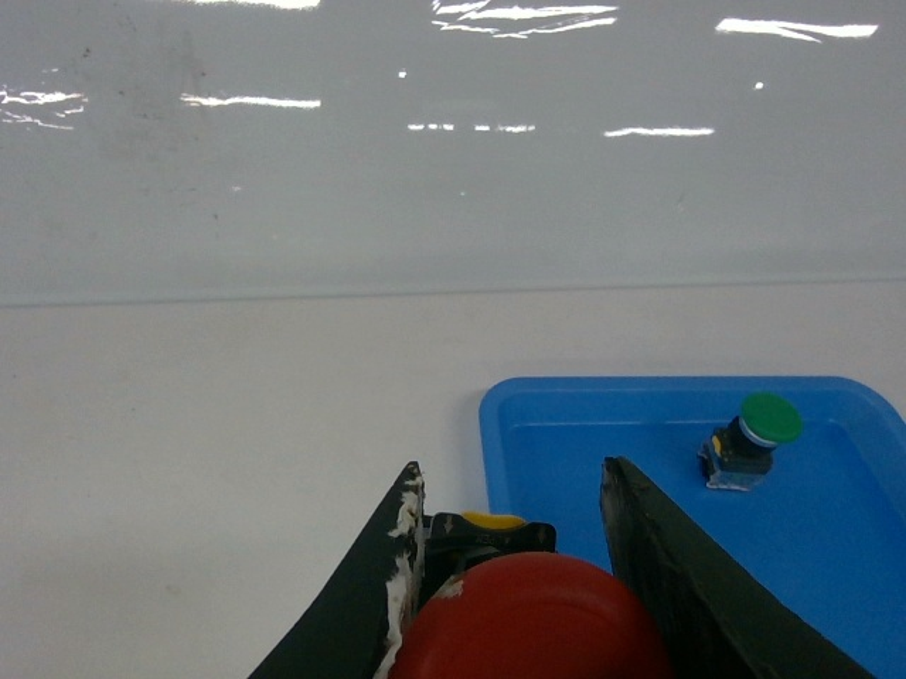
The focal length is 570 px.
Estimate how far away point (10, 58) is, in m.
0.406
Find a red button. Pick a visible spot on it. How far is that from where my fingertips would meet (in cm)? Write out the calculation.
Where the fingertips would meet: at (516, 483), depth ~ 10.0 cm
Red button: at (531, 623), depth ~ 7.1 cm
Ahead = object depth - fingertip depth = 7.1 - 10.0 = -2.9 cm
Right of the fingertips ~ -0.1 cm
Down from the fingertips ~ 1.1 cm
Straight-line distance = sqrt(ahead**2 + right**2 + down**2) = sqrt((-2.9)**2 + (-0.1)**2 + 1.1**2) = 3.1 cm
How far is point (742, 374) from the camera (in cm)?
49.9
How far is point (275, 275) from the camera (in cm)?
52.0
